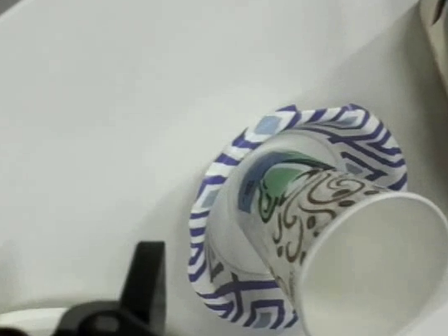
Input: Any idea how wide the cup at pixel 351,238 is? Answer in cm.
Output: 10.8
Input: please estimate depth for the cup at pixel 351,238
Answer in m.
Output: 0.283
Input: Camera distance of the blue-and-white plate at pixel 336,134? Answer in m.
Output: 0.365
